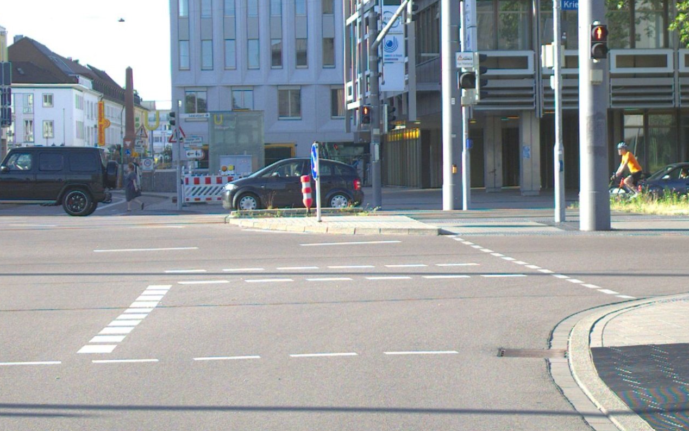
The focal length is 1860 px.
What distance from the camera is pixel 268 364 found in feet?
42.6

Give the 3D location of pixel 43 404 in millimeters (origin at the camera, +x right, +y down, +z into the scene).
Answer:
(-1775, 1104, 11025)

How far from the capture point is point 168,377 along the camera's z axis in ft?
40.4

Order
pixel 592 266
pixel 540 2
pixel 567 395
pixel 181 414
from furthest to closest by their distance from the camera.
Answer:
pixel 540 2
pixel 592 266
pixel 567 395
pixel 181 414

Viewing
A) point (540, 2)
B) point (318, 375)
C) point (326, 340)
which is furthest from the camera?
point (540, 2)

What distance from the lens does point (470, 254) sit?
24.8 meters

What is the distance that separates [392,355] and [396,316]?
286 centimetres

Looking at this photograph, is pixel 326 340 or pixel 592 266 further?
pixel 592 266

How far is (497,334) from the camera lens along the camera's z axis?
48.7 ft

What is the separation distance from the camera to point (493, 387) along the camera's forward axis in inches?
466

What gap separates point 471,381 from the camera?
39.4 feet

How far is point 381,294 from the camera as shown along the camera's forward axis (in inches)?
749

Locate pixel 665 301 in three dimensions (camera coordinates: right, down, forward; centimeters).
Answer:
(314, 84, 1816)

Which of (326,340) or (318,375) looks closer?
(318,375)

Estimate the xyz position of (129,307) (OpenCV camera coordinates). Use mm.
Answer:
(-2055, 874, 17871)

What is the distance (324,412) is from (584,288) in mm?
9513

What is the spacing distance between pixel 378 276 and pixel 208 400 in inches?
399

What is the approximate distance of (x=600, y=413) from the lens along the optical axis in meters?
10.7

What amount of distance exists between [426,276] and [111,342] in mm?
7290

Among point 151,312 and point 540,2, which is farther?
point 540,2

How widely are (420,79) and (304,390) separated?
182ft

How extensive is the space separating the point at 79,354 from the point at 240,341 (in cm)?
145

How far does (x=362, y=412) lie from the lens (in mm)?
10657
